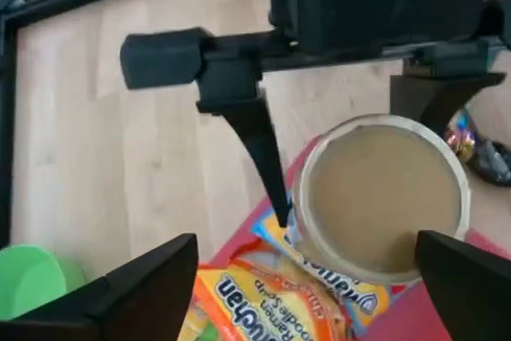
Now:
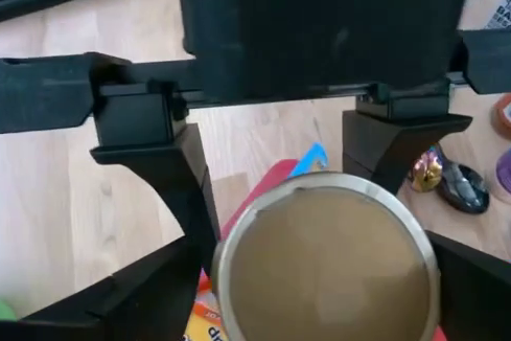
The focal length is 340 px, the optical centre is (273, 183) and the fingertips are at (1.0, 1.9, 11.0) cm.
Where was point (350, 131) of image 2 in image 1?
[397, 92]
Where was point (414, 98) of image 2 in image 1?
[456, 59]
